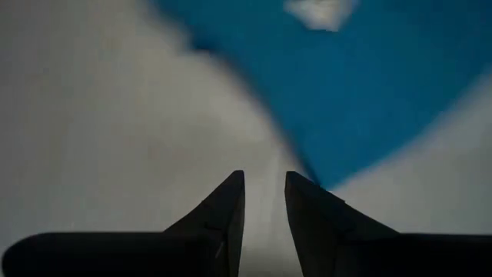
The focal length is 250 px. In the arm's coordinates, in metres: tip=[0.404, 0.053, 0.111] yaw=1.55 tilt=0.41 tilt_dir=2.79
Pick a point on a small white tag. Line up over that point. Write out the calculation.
Small white tag: at (324, 15)
Where the gripper would land: (241, 167)
Error right in the picture ≈ 0.076 m
Error up in the picture ≈ 0.142 m
Picture right, in the arm's axes = (cos(yaw), sin(yaw)) = (cos(1.55), sin(1.55)) = (0.021, 1.000)
Picture up, in the arm's axes = (-sin(yaw), cos(yaw)) = (-1.000, 0.021)
Move = error right × picture right + error up × picture up = 0.076 × (0.021, 1.000) + 0.142 × (-1.000, 0.021) = (-0.140, 0.079) m
Target = tip + move = (0.404, 0.053) + (-0.140, 0.079) = (0.264, 0.132) m
Length of the move = √((-0.140)² + 0.079²) = 0.161 m
Lined up before the move (within 0.02 m)? 0.161 ≥ 0.02, so no
